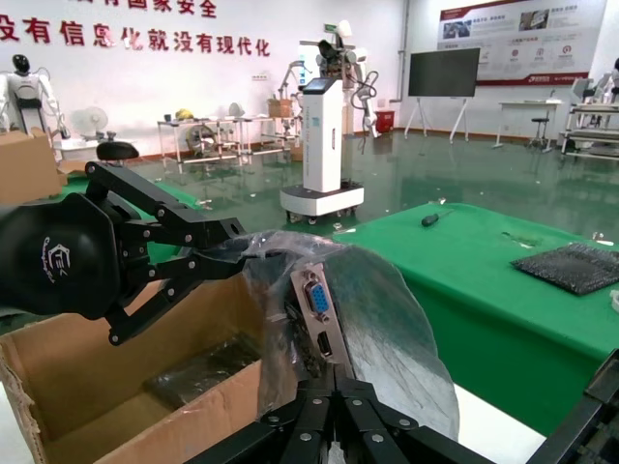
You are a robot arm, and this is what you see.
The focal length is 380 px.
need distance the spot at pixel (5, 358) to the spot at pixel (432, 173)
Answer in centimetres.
Looks like 501.2 centimetres.

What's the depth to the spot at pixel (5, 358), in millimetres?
395 millimetres or so.

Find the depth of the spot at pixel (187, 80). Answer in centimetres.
I'd estimate 563.1 centimetres.

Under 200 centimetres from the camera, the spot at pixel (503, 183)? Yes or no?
no

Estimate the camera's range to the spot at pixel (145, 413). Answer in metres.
Roughly 0.506 metres from the viewpoint.

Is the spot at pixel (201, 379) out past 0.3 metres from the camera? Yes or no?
yes

